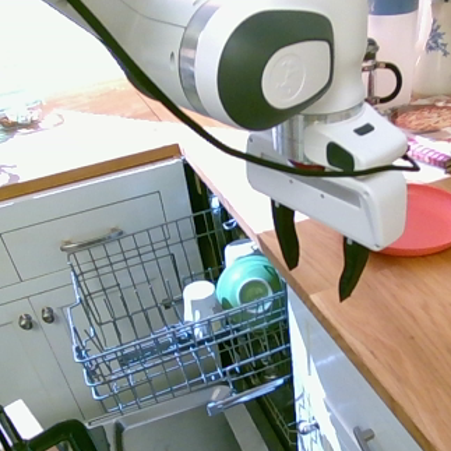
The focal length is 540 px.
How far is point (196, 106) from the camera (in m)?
0.44
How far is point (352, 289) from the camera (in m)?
0.62
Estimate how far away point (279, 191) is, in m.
0.60
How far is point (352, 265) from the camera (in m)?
0.58
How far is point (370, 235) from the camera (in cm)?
52.4
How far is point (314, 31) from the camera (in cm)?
40.0
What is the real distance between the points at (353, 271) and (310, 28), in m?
0.26
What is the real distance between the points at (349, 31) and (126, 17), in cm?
17.9
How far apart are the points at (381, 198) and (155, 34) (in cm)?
23.5
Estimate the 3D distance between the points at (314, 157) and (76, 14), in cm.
22.5
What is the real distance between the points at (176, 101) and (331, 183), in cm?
16.8
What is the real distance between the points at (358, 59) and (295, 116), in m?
0.09
